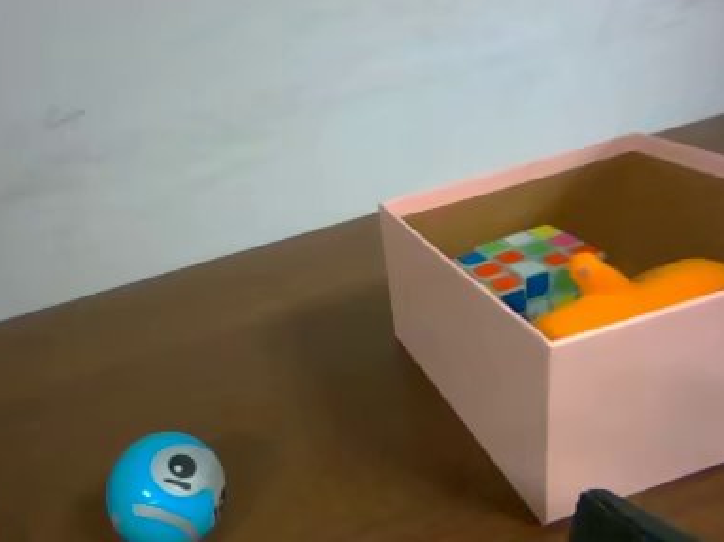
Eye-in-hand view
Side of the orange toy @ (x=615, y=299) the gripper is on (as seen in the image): left
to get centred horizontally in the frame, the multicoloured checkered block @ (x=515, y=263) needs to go left.
